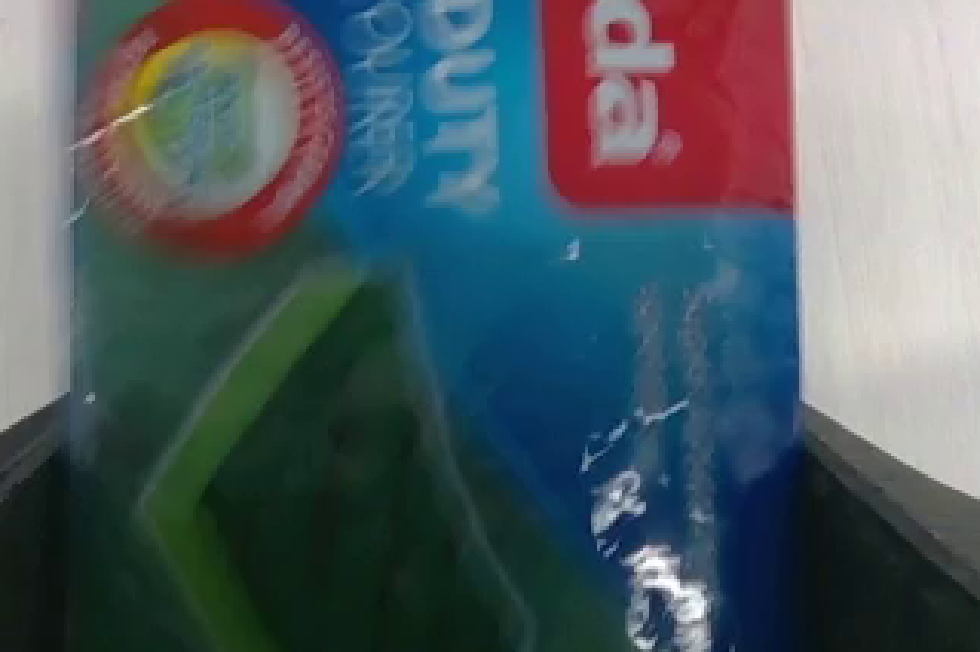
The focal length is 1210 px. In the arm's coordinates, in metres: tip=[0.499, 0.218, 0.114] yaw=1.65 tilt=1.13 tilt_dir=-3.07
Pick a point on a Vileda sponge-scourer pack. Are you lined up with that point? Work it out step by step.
Vileda sponge-scourer pack: at (436, 390)
Going straight down, the gripper lands at: (426, 408)
Gap right in the picture ≈ 0.001 m
Gap up in the picture ≈ -0.003 m
Picture right, in the arm's axes = (cos(yaw), sin(yaw)) = (cos(1.65), sin(1.65)) = (-0.079, 0.997)
Picture up, in the arm's axes = (-sin(yaw), cos(yaw)) = (-0.997, -0.079)
Move = gap right × picture right + gap up × picture up = 0.001 × (-0.079, 0.997) + (-0.003) × (-0.997, -0.079) = (0.003, 0.001) m
Goal = tip + move = (0.499, 0.218) + (0.003, 0.001) = (0.502, 0.219) m
Distance to move = √(0.003² + 0.001²) = 0.003 m
Lined up (within 0.02 m)? 0.003 < 0.02, so yes
